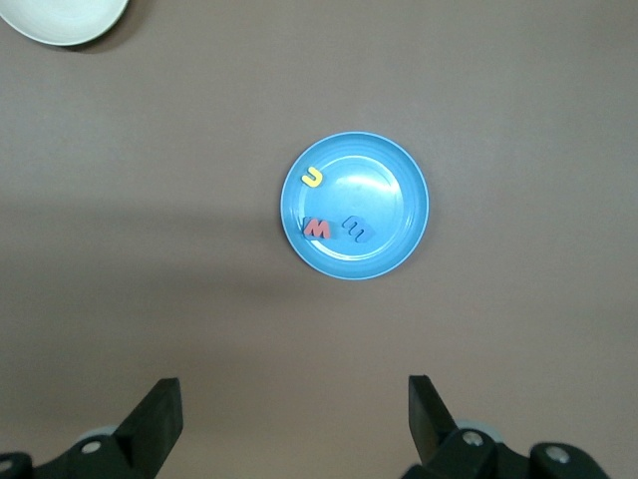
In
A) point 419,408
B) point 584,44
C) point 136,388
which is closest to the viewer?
point 419,408

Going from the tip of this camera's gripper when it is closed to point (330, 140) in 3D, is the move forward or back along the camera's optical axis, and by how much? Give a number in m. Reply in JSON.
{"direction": "forward", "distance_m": 0.335}

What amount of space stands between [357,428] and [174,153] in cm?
48.2

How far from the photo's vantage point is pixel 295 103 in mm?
517

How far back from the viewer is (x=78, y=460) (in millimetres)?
98

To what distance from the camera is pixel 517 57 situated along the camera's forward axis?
0.500 m

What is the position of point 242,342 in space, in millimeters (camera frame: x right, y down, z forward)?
(-116, 149, 567)

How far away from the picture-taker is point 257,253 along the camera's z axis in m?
0.548

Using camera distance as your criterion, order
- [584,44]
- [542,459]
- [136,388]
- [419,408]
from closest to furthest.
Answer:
1. [542,459]
2. [419,408]
3. [584,44]
4. [136,388]

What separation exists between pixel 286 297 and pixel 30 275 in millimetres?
378

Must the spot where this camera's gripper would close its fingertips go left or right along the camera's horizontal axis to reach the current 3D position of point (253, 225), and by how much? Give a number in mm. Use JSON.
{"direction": "left", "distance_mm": 84}

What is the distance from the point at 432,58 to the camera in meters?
0.504

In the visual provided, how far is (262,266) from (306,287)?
0.227 feet

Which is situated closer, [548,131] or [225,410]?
[548,131]

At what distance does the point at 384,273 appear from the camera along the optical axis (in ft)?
1.793

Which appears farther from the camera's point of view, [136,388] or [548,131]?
[136,388]

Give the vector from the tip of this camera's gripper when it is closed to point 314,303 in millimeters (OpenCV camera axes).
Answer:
(1, 30, 392)

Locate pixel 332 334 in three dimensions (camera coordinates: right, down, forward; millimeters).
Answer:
(16, 136, 561)

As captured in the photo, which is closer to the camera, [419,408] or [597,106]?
[419,408]

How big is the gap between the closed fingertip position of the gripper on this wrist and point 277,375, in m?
0.435

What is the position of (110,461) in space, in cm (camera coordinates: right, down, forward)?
(-5.3, 5.6, 9.7)

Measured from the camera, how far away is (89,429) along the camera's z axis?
594 mm

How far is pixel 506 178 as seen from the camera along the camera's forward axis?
52.2 centimetres

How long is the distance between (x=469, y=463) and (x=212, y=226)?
494 mm

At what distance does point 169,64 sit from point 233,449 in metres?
0.568

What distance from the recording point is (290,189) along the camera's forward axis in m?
0.515

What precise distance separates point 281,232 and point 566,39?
45.1cm
